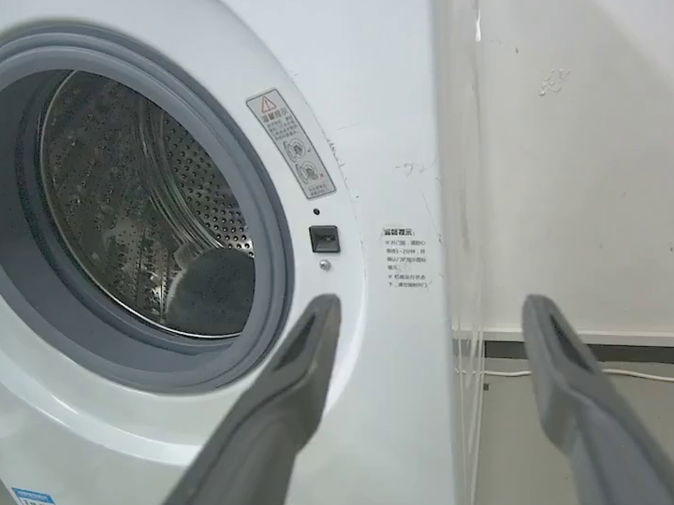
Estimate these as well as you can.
### Need the farther of the spot at pixel 513,404 and the spot at pixel 618,29 from the camera.
[a] the spot at pixel 618,29
[b] the spot at pixel 513,404
[b]

### Distance of the spot at pixel 33,196 from the lens?
[a] 977 millimetres
[b] 304 millimetres
[c] 1750 millimetres
[d] 545 millimetres
[d]

### What's the depth to the spot at pixel 454,285?
[a] 134 millimetres
[b] 216 millimetres
[c] 347 millimetres
[c]

### What distance separates the spot at pixel 33,196 from the spot at pixel 454,285?
[a] 462 millimetres
[b] 708 millimetres
[a]

### Depth check: which is nearer the camera, the spot at pixel 591,296 or the spot at pixel 117,485?
[a] the spot at pixel 117,485
[b] the spot at pixel 591,296
[a]

### Estimate the true distance between the spot at pixel 117,485 and the spot at pixel 513,404.
[a] 303 millimetres
[b] 624 millimetres
[b]

### Range to the spot at pixel 445,413?
[a] 1443 millimetres
[b] 367 millimetres
[c] 727 millimetres
[d] 2862 millimetres
[b]

